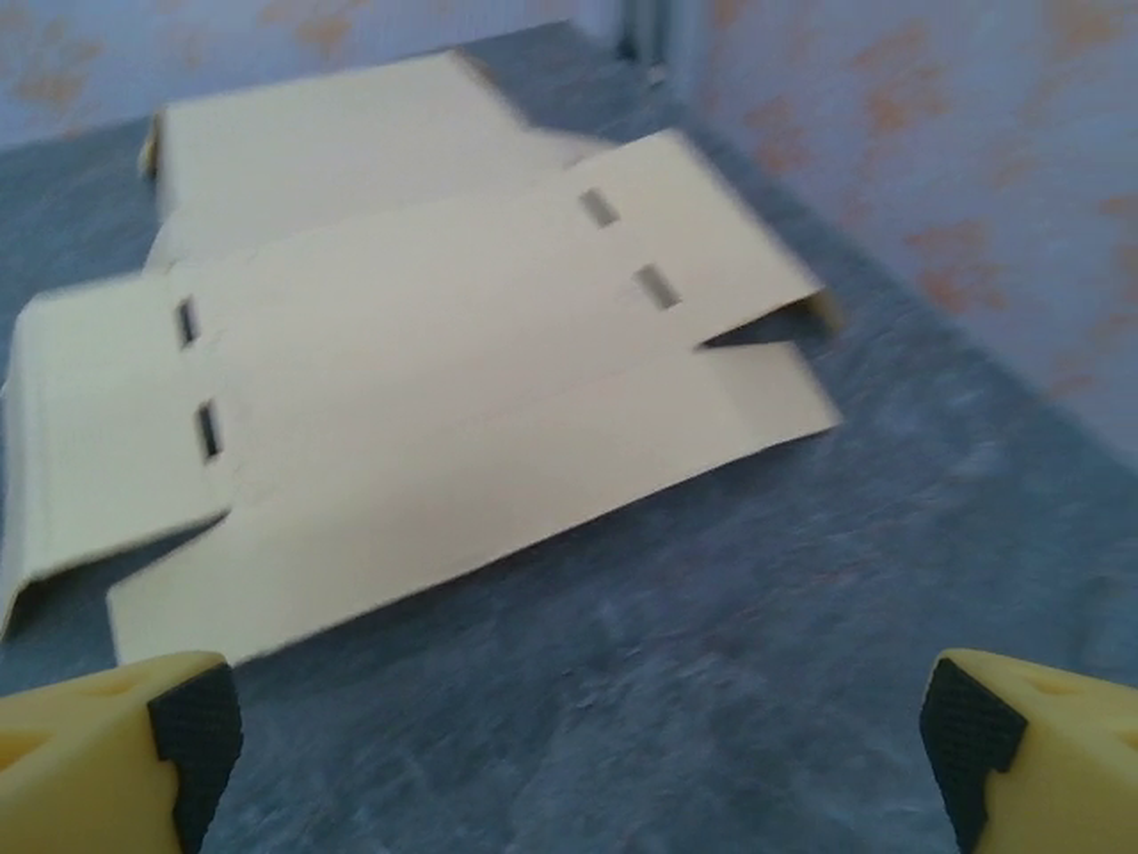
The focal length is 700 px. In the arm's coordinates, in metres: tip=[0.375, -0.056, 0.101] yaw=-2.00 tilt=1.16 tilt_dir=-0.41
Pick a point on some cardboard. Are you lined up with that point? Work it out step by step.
Cardboard: pixel (448, 381)
Where the gripper would land if it went straight down: (596, 819)
Error right in the picture ≈ -0.041 m
Error up in the picture ≈ 0.110 m
Picture right, in the arm's axes = (cos(yaw), sin(yaw)) = (cos(-2.00), sin(-2.00)) = (-0.416, -0.909)
Picture up, in the arm's axes = (-sin(yaw), cos(yaw)) = (0.909, -0.416)
Move = error right × picture right + error up × picture up = -0.041 × (-0.416, -0.909) + 0.110 × (0.909, -0.416) = (0.117, -0.008) m
Goal = tip + move = (0.375, -0.056) + (0.117, -0.008) = (0.492, -0.064) m
Distance to move = √(0.117² + (-0.008)²) = 0.117 m
Lined up (within 0.02 m)? 0.117 ≥ 0.02, so no
